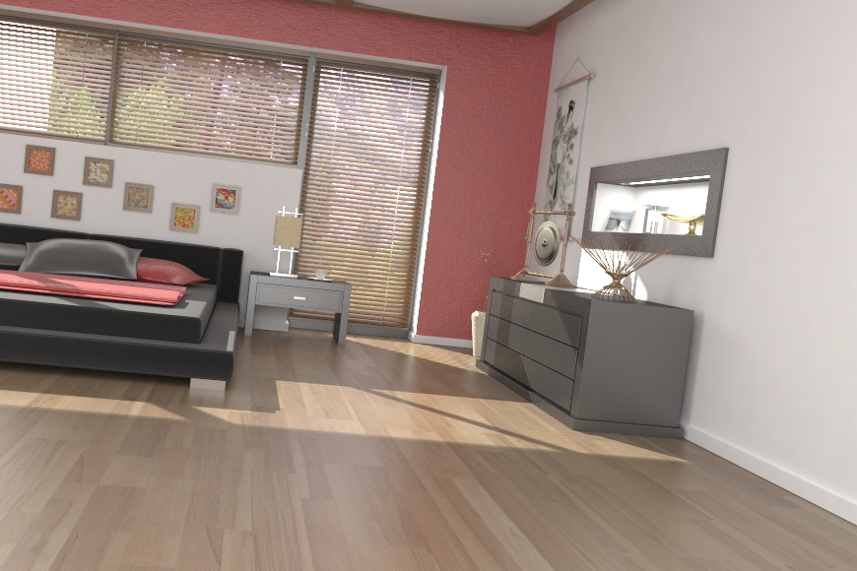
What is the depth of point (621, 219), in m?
5.37
